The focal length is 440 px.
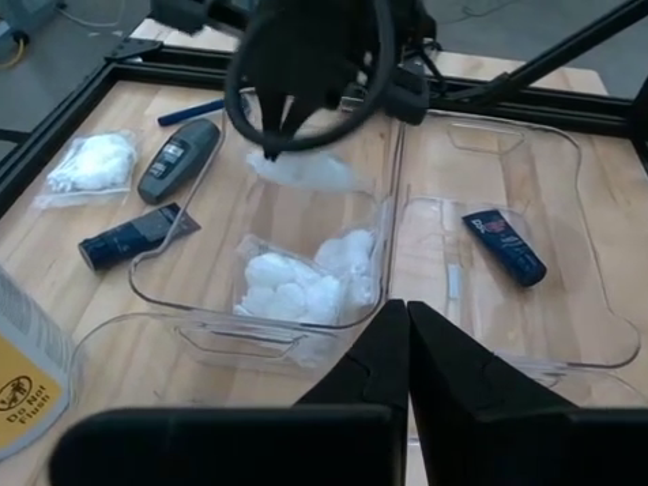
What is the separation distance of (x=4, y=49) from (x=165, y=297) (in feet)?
8.712

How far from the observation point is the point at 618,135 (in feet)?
1.903

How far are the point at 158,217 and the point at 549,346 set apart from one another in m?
0.399

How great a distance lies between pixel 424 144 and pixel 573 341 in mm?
298

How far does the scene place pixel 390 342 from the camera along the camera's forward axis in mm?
80

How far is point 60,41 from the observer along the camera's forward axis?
2454 mm

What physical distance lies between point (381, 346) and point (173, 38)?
75.3 cm

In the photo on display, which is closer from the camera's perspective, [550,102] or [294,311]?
[294,311]

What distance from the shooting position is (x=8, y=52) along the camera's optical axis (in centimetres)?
236.6

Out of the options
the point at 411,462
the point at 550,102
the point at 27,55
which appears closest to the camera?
the point at 411,462

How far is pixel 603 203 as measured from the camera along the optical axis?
0.496 m

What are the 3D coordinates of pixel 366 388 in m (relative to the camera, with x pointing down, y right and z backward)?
(0.021, 0.006, -0.063)

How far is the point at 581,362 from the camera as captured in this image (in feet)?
1.204

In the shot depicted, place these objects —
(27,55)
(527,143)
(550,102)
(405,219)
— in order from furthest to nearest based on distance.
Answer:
(27,55), (550,102), (527,143), (405,219)

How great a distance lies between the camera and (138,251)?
43.8 cm

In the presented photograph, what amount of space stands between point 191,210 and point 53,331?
0.183 metres

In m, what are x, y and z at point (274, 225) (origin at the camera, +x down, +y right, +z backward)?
(-0.018, -0.051, -0.470)

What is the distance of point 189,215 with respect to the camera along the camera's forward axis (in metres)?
0.477

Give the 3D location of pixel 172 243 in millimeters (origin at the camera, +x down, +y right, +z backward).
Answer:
(0, -149, -453)

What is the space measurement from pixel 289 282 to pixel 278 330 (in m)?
0.037

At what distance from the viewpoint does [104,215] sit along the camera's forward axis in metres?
0.476

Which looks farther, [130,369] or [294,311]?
[130,369]

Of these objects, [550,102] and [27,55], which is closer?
[550,102]
